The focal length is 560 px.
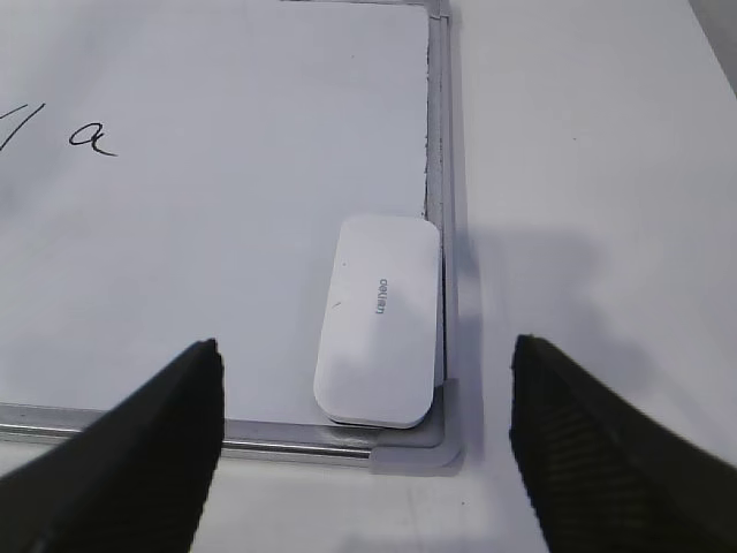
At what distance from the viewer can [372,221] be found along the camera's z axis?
0.36 metres

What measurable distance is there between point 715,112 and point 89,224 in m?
0.49

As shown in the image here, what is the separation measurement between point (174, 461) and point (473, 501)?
0.763 ft

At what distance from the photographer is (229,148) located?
1.418ft

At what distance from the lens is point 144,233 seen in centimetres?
38.5

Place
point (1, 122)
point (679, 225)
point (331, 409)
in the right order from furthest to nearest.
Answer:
point (1, 122), point (679, 225), point (331, 409)

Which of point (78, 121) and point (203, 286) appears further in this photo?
point (78, 121)

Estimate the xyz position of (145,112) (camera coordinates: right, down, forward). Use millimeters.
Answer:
(-181, -115, 456)

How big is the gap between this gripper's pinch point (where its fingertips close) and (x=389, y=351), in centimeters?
17.5

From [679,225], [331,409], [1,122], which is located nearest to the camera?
[331,409]

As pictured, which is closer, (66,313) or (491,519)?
(491,519)

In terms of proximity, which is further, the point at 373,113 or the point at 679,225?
the point at 373,113

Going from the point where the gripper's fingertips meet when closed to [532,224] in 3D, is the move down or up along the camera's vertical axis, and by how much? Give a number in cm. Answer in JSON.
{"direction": "up", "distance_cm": 4.7}

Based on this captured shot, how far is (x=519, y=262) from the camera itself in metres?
0.38

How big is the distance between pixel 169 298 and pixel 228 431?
0.323ft

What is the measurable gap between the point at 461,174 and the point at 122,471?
37.1 centimetres

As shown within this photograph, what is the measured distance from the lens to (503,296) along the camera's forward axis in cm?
36.0

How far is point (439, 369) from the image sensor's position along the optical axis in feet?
1.05

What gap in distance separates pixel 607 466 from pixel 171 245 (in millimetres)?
344

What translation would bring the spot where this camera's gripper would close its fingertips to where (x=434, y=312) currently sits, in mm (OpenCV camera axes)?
(36, 6, 186)

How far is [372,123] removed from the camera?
447 mm

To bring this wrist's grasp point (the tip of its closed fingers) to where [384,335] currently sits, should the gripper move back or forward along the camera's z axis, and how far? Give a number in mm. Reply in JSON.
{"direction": "forward", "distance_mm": 178}

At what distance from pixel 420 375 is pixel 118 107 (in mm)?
338

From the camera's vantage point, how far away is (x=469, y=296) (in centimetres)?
36.0

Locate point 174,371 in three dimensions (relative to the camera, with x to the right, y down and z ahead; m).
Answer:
(-0.035, 0.021, 0.101)

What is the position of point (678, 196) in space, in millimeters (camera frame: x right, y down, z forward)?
(221, -42, 409)

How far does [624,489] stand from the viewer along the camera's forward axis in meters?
0.07
